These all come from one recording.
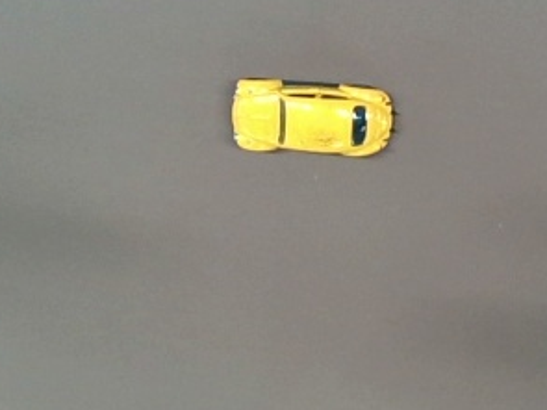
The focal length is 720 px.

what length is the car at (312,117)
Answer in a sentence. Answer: It measures roughly 10.6 centimeters.
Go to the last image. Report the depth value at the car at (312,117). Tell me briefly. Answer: Estimated at 45.8 centimeters.
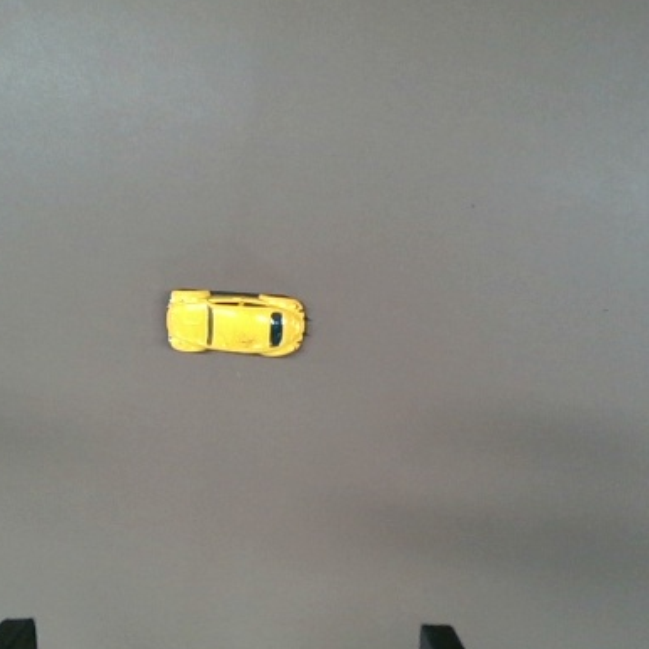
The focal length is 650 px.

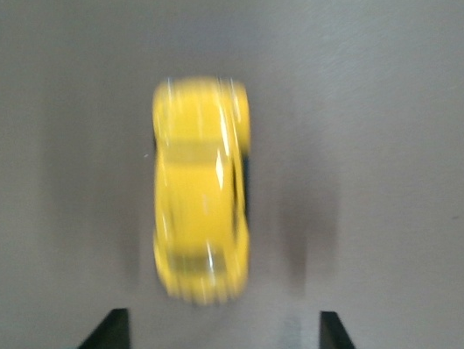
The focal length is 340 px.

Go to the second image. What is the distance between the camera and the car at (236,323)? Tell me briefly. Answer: 48.3 centimeters.
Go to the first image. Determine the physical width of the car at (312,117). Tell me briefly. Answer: 4.5 centimeters
